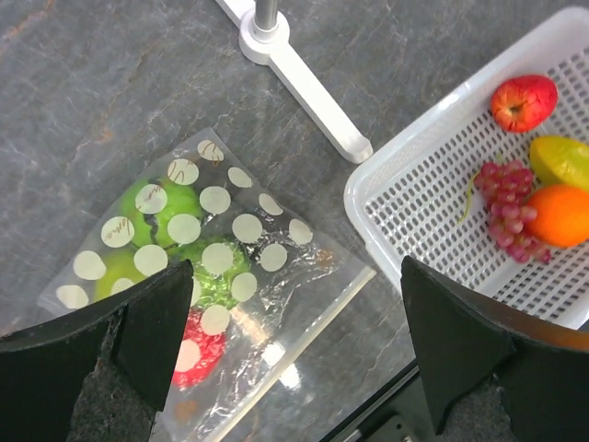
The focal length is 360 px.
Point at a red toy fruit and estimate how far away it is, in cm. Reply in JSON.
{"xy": [201, 352], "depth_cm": 33.6}
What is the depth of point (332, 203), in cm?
44.1
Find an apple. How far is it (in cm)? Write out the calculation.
Pixel: (526, 98)
Edge pixels: (513, 78), (536, 125)
Apparent size = sqrt((536 - 513)^2 + (125 - 78)^2) = 52 px
True size ≈ 6.2 cm
Depth = focal length * true size / apparent size = 360 * 6.2 / 52 = 42.9 cm
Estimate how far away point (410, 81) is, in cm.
46.0
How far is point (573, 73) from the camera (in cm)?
41.4
